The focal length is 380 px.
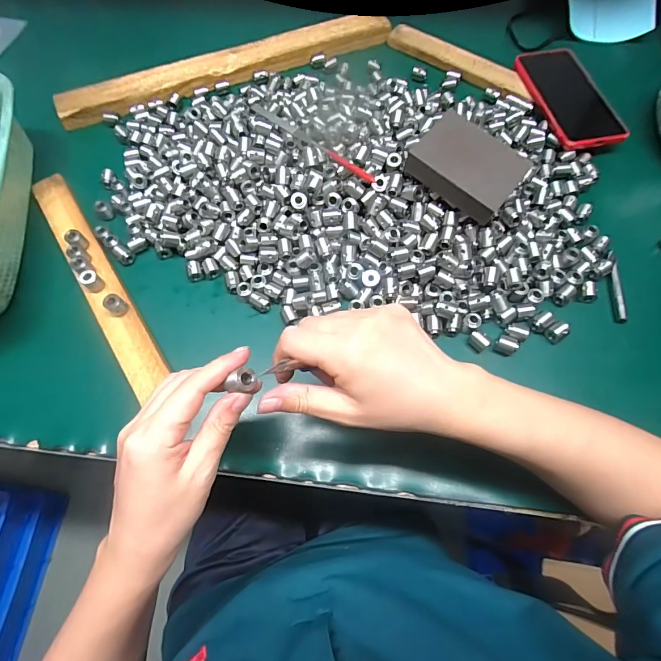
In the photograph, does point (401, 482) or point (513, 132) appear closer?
point (401, 482)

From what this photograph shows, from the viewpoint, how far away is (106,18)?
80.4 cm

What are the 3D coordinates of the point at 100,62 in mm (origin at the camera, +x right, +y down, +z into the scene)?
(-482, -562, 807)

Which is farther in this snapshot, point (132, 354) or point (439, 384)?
point (132, 354)

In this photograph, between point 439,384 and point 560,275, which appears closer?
point 439,384

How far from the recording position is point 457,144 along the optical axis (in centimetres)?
36.6

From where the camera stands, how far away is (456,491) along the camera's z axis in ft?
1.060

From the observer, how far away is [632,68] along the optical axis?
513mm

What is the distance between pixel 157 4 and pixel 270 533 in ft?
3.686

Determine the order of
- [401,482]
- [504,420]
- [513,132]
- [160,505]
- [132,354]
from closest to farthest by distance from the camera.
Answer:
[160,505] → [504,420] → [401,482] → [132,354] → [513,132]

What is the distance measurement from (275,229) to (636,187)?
1.505 ft

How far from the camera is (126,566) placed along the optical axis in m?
0.222

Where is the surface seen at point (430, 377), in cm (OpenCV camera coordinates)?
(6.3, 2.9, 24.2)

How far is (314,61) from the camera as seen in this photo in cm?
52.2

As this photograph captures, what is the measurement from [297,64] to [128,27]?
0.601 m

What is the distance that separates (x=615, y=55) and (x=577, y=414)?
22.11 inches

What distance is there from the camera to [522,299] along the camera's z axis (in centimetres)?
38.5

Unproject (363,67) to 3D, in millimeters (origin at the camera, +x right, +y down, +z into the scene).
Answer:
(44, -352, 516)

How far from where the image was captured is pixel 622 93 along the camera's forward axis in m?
0.501

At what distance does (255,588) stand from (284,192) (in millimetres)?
344

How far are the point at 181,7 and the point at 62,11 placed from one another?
0.298 m

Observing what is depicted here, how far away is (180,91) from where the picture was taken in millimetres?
498

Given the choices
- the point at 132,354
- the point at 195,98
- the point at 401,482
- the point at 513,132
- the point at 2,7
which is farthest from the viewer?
the point at 2,7
